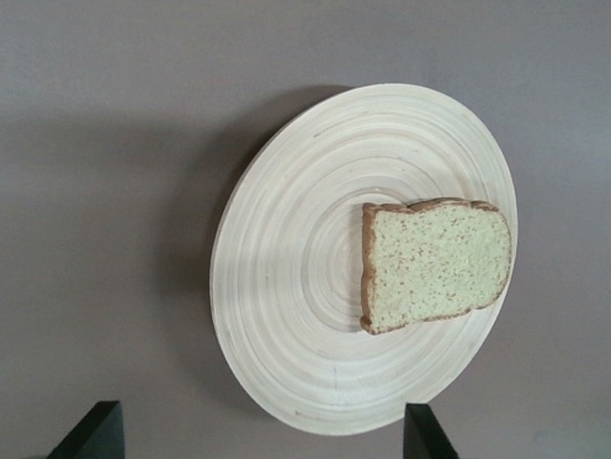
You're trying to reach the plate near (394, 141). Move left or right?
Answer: right
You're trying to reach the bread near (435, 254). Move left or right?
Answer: right
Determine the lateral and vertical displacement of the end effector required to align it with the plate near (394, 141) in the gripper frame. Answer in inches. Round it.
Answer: right: 4, then up: 5
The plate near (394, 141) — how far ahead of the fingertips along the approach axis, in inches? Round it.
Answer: 10
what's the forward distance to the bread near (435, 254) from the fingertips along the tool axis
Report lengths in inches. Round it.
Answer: 11
